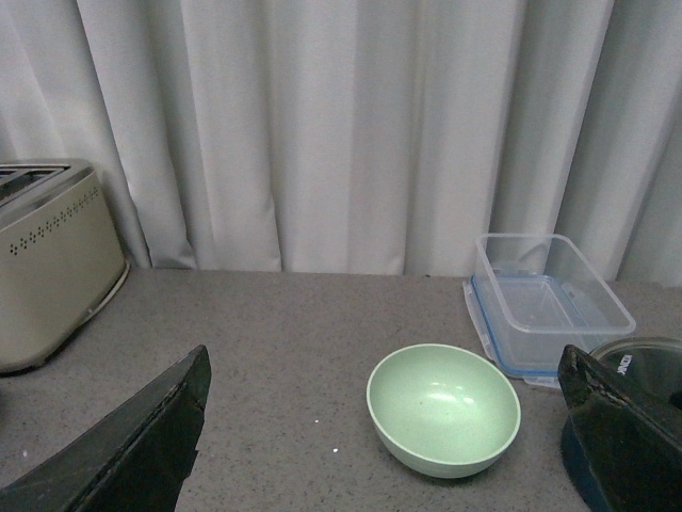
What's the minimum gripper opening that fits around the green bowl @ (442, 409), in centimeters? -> 13.4 centimeters
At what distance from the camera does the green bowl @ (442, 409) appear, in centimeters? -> 42.9 centimeters
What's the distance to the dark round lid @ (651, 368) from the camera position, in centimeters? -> 39.4 centimeters
